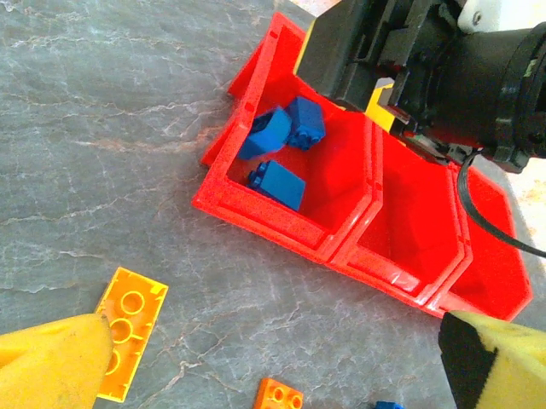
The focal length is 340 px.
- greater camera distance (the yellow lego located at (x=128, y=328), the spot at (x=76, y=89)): the spot at (x=76, y=89)
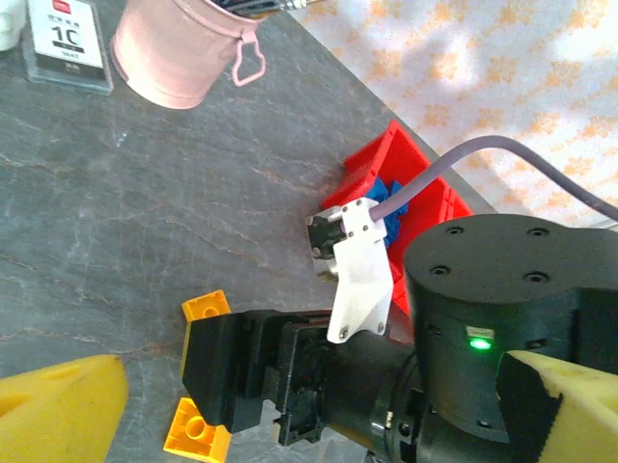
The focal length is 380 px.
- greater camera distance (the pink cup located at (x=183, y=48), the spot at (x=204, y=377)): the pink cup located at (x=183, y=48)
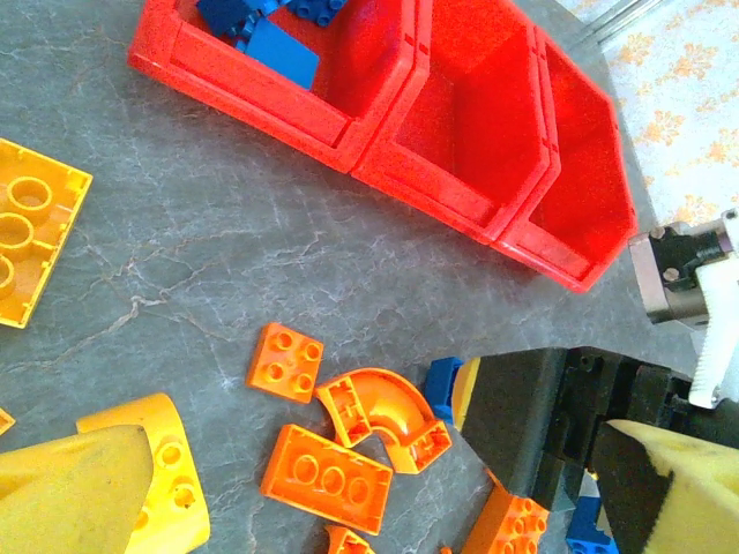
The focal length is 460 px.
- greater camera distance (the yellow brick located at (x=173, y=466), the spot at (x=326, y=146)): the spot at (x=326, y=146)
